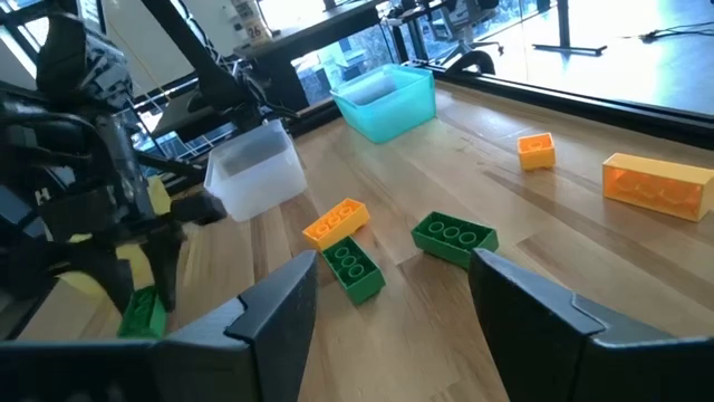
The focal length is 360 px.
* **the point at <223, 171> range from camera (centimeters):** 60
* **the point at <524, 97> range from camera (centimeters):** 50
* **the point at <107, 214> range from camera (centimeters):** 29
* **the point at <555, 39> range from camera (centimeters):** 339
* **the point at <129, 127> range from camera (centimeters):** 33
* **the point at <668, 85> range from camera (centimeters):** 216
